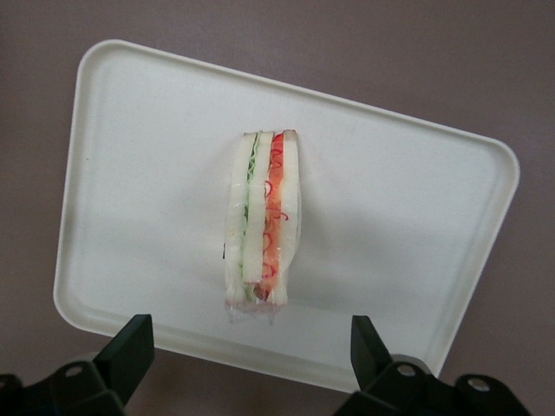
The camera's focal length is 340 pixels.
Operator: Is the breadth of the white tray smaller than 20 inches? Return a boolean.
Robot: true
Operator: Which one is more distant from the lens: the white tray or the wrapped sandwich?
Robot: the white tray
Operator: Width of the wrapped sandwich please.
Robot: 1.9 inches
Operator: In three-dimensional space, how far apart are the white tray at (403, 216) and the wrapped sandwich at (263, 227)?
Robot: 5.8 inches
